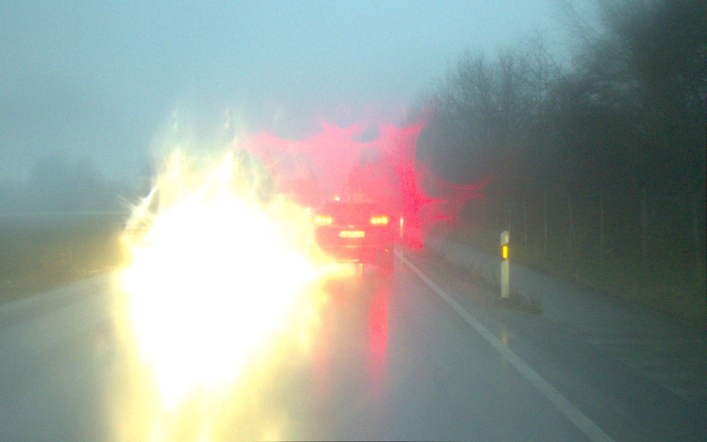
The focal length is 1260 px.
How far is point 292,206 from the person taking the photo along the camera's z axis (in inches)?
962

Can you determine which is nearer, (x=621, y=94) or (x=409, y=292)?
(x=409, y=292)

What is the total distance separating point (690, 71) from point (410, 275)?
658 cm

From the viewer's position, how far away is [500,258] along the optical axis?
66.2ft

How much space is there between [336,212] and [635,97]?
32.1 ft

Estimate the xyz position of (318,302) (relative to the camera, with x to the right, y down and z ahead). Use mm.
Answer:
(-633, 1657, 24552)

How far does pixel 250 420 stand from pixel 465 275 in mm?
11986

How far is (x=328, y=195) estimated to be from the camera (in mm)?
24593

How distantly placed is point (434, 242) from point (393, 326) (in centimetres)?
181

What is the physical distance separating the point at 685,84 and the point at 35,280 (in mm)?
13265

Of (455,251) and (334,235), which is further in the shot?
(334,235)

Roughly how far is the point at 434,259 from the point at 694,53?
621 cm

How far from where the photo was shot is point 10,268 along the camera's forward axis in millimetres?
27288

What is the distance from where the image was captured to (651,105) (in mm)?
31477

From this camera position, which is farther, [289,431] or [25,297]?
[25,297]

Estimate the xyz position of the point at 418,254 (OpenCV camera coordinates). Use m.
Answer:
(1.32, 0.73, 24.60)

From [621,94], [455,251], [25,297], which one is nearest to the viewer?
[455,251]

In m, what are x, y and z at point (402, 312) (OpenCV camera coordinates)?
(1.00, 1.86, 24.52)

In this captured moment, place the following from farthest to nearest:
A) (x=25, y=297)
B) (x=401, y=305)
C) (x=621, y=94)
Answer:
1. (x=621, y=94)
2. (x=401, y=305)
3. (x=25, y=297)

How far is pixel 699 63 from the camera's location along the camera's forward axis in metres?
23.9

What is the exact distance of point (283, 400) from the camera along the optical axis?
31.4 feet

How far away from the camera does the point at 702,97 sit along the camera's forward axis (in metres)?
23.5

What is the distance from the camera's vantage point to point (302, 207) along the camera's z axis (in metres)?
24.3
